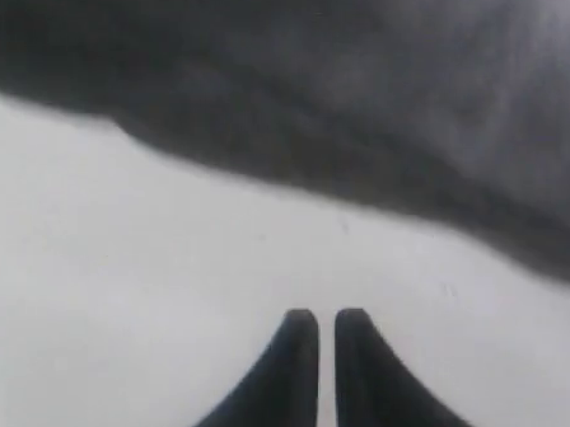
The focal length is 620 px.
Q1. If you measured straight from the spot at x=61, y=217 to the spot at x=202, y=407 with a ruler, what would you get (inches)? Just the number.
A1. 8.8

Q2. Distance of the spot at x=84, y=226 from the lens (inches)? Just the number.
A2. 23.9

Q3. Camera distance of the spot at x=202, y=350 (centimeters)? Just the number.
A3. 60.5

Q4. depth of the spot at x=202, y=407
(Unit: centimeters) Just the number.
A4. 60.7

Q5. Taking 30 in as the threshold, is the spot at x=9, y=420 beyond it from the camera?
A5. No.

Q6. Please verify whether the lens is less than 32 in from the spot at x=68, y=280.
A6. Yes.

